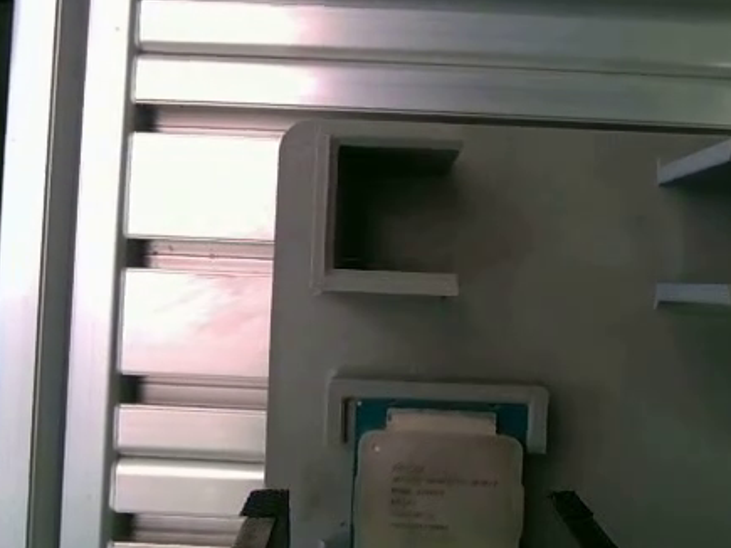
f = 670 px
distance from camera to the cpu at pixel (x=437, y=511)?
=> 17.2 cm
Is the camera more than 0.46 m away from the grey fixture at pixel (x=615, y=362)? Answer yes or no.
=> No
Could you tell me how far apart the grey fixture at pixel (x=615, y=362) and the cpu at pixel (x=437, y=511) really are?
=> 6.5 cm
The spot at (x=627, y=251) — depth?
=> 18.7 cm
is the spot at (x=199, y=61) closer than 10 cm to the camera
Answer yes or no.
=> No
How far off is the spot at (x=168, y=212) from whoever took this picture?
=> 19.6 cm
